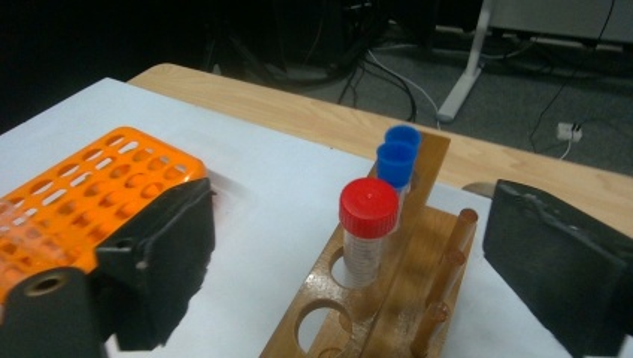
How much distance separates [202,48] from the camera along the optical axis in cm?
147.1

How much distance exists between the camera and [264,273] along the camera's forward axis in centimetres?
24.2

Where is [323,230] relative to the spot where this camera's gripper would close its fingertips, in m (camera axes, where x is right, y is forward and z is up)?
(-0.003, 0.152, -0.036)

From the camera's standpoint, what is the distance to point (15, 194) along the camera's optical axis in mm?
257

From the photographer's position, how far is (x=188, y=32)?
139.3 cm

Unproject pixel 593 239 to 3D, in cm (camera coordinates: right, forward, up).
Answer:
(5.3, 6.2, -1.2)

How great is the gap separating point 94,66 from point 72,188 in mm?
1016

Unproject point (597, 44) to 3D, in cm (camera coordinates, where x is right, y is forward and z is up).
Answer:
(135.2, 154.8, 64.5)

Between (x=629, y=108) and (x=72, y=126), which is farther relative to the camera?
(x=629, y=108)

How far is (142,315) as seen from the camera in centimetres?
6.1

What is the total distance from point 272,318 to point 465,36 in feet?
6.608

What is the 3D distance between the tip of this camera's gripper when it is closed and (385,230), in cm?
1.9

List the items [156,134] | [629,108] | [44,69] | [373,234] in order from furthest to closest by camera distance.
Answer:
[629,108] → [44,69] → [156,134] → [373,234]

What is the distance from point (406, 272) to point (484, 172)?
6.35 inches

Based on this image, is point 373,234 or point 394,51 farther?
point 394,51

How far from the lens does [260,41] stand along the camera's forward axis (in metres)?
1.462

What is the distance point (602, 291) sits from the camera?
0.196ft

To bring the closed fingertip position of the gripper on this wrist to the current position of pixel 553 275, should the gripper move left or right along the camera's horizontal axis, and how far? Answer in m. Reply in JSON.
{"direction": "right", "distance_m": 0.043}

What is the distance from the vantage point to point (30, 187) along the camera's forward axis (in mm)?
263

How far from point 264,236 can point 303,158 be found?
0.095 m

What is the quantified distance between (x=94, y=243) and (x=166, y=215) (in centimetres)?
19.1

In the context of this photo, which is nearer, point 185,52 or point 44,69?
point 44,69

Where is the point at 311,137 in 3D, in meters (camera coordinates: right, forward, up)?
(-0.006, 0.380, 0.047)

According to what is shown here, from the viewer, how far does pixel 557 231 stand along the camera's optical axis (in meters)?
0.068

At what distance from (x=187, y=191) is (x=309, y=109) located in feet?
1.162

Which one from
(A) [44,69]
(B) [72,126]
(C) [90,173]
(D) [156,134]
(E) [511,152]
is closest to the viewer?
(C) [90,173]

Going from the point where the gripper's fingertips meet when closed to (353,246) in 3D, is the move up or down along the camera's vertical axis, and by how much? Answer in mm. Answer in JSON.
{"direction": "down", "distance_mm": 19}
